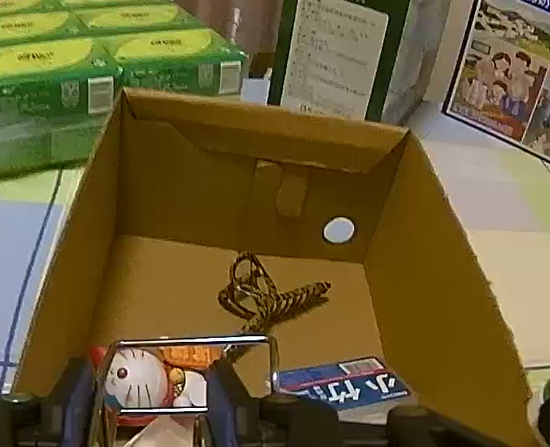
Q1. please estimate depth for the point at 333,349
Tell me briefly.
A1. About 413 millimeters from the camera.

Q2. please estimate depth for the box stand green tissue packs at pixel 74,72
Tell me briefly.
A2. About 468 millimeters from the camera.

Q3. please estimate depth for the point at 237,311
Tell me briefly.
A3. About 420 millimeters from the camera.

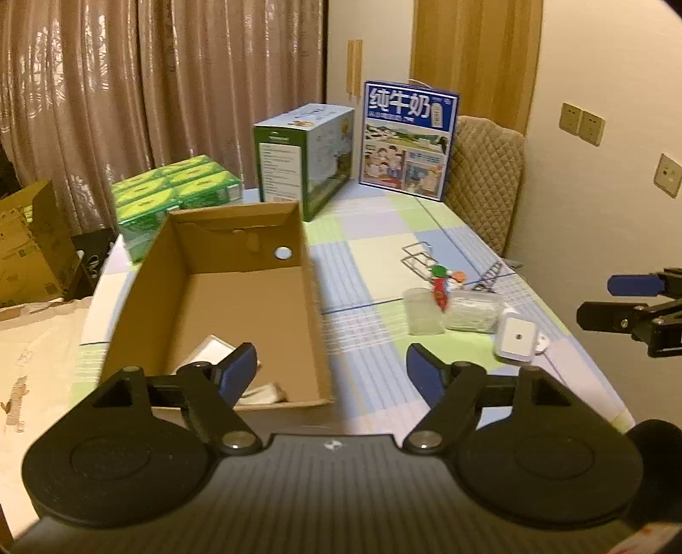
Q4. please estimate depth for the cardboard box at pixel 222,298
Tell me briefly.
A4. About 486 millimeters from the camera.

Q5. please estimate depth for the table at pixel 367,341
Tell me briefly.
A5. About 435 millimeters from the camera.

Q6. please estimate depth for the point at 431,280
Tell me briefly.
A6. About 523 millimeters from the camera.

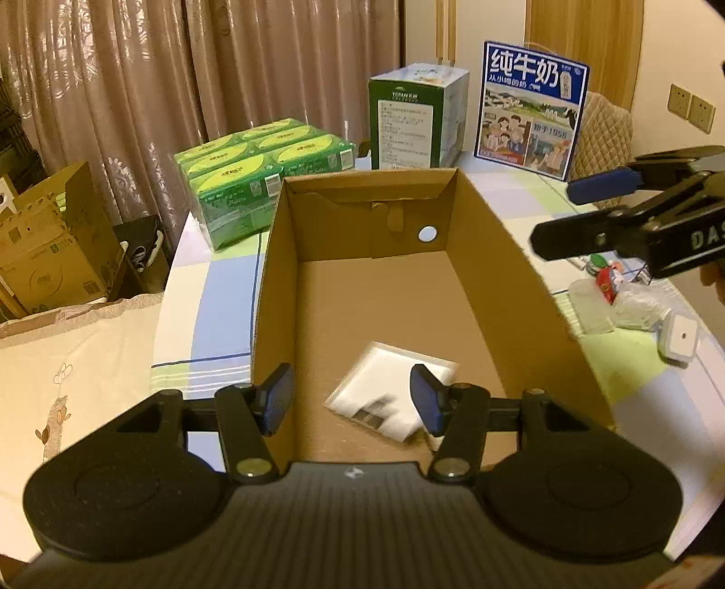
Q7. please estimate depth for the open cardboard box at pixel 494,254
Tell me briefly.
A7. About 311 millimeters from the camera.

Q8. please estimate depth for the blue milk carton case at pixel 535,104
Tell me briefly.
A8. About 555 millimeters from the camera.

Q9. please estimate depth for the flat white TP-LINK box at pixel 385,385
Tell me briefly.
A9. About 316 millimeters from the camera.

